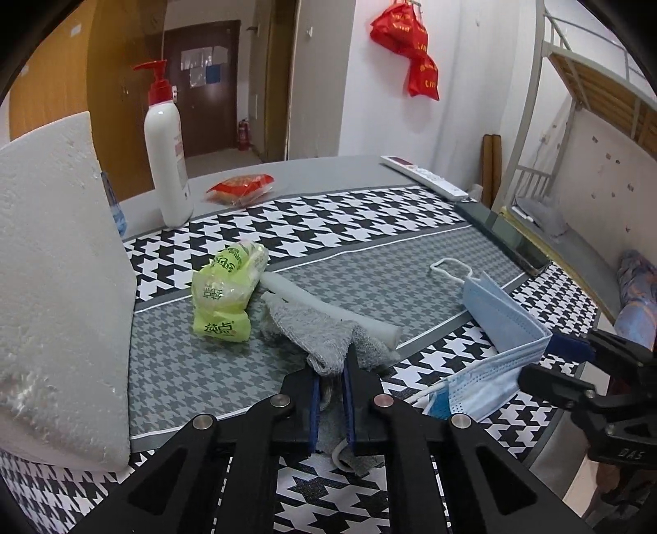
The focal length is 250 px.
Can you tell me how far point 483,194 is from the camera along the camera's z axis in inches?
72.14

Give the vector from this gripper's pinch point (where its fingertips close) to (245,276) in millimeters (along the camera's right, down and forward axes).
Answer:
(-53, -40, 22)

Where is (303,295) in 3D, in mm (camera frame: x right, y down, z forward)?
(-19, 7, 176)

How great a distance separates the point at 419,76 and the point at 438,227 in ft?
4.317

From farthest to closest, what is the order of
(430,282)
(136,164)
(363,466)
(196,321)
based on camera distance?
(136,164), (430,282), (196,321), (363,466)

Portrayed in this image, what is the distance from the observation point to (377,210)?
0.308 meters

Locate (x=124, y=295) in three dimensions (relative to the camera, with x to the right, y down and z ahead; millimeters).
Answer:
(-161, 7, 149)

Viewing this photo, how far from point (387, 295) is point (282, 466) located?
148 millimetres

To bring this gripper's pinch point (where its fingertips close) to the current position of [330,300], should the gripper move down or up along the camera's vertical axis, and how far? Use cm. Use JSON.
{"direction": "up", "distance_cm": 2.4}

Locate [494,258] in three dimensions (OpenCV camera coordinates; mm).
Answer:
(202, -34, 264)

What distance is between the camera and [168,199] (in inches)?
8.84

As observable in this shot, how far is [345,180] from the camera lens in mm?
373

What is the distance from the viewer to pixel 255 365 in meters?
0.149

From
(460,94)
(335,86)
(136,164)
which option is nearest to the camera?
(335,86)

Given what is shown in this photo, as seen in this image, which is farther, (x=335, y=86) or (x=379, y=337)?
(x=335, y=86)

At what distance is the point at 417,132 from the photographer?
1321mm

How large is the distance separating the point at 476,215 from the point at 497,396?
11.13 inches

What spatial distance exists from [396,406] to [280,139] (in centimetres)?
282.3

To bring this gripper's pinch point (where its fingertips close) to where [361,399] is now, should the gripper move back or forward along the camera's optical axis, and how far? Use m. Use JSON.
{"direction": "back", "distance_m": 0.050}

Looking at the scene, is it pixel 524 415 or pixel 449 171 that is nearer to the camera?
pixel 524 415

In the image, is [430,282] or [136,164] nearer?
[430,282]

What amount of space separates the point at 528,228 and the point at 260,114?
2.788 metres

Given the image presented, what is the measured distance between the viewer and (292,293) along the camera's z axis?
17.5 centimetres

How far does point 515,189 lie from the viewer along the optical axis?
112.5cm

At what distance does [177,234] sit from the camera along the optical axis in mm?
242

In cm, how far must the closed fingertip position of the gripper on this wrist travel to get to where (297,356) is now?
3.5
